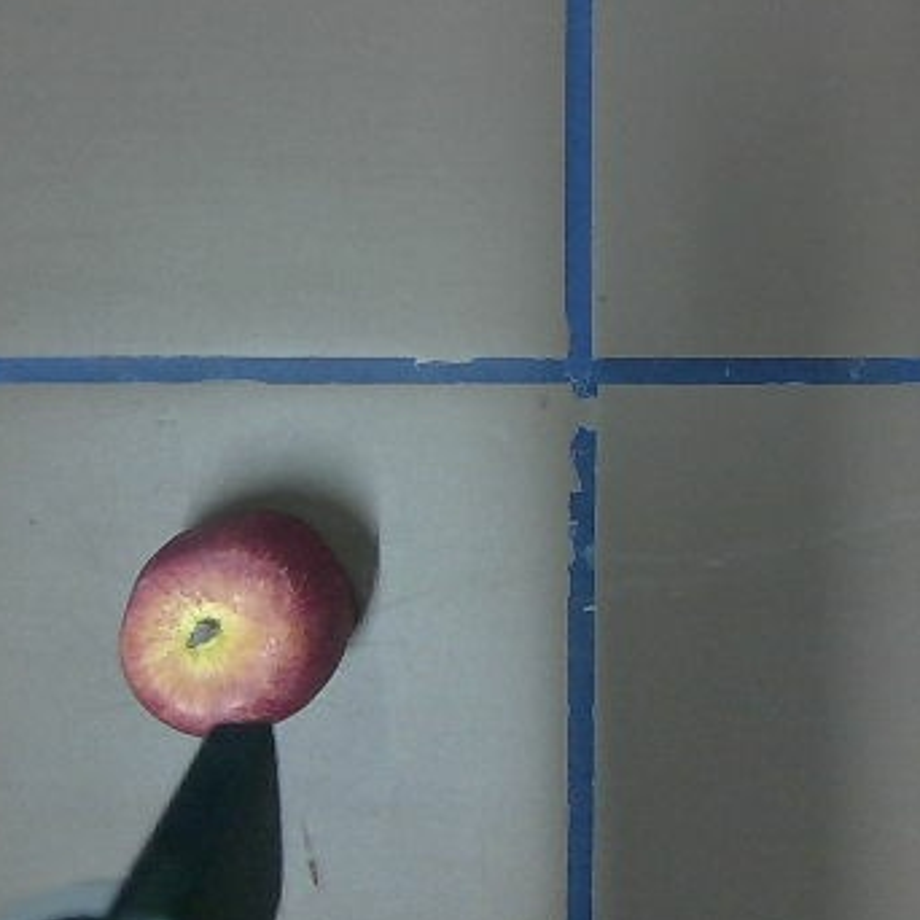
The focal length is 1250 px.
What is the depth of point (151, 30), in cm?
46.3
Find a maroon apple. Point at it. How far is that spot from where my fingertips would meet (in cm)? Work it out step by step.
Where the fingertips would meet: at (650, 743), depth ≈ 16.0 cm
Maroon apple: at (238, 625), depth ≈ 41.9 cm
Forward = object depth − fingertip depth = 41.9 − 16.0 = 25.9 cm
Right of the fingertips ≈ -11.8 cm
Down from the fingertips ≈ 5.3 cm
Distance = √(forward² + right² + down²) = √(25.9² + (-11.8)² + 5.3²) = 29.0 cm
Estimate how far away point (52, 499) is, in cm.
47.2
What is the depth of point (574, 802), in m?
0.479
